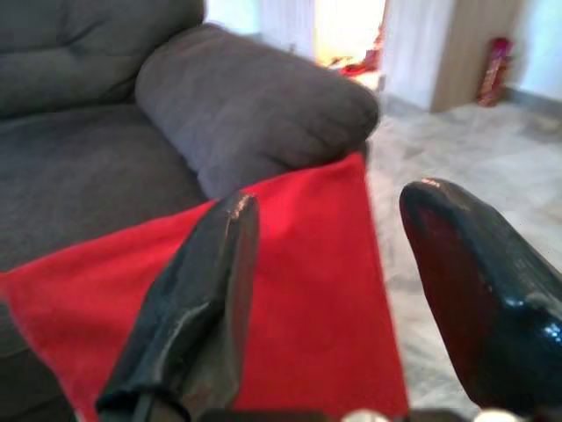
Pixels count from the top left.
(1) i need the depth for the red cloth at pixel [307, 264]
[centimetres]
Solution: Roughly 39.3 centimetres.
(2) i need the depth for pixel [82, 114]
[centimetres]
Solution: Roughly 75.9 centimetres.
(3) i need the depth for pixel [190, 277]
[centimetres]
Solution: Roughly 6.2 centimetres.
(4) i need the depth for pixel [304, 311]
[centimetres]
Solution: Roughly 38.1 centimetres.
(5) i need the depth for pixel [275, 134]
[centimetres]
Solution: Roughly 43.6 centimetres.
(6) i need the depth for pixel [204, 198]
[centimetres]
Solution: Roughly 49.9 centimetres.
